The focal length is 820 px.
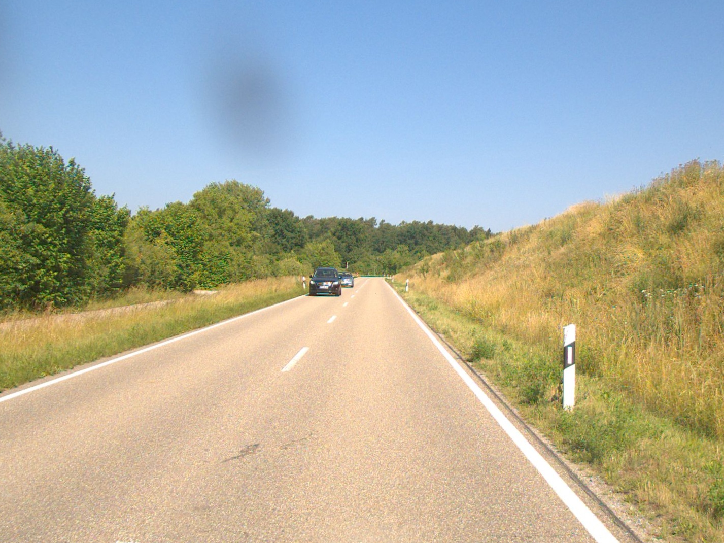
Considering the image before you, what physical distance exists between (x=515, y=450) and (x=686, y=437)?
1868mm

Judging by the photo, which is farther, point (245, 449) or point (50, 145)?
point (50, 145)

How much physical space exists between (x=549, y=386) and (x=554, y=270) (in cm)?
1945

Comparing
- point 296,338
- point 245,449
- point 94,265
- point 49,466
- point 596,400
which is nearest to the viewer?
point 49,466

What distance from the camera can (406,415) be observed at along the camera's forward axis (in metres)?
8.64

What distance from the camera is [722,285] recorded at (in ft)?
44.3

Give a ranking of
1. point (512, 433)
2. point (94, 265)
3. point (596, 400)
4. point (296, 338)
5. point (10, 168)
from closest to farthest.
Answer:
point (512, 433) < point (596, 400) < point (296, 338) < point (10, 168) < point (94, 265)

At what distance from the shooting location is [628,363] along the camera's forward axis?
11.9 meters

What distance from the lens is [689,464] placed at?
643 centimetres

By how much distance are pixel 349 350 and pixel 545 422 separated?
772cm

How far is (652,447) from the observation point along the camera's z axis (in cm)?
690

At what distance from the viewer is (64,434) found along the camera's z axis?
7.43m

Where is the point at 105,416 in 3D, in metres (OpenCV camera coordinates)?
(-2.59, 1.40, 8.44)

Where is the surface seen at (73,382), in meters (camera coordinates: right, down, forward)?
(-3.73, 1.38, 10.81)

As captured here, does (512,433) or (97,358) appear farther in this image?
(97,358)

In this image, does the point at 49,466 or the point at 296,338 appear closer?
the point at 49,466

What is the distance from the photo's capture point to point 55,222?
3138 centimetres

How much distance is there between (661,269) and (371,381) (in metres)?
8.17

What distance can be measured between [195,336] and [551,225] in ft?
92.2

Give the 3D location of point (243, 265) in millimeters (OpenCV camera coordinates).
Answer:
(-11091, -564, 77711)

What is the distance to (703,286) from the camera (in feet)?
48.9

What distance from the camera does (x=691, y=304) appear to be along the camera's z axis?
44.7 feet

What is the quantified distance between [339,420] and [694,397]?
4080 mm
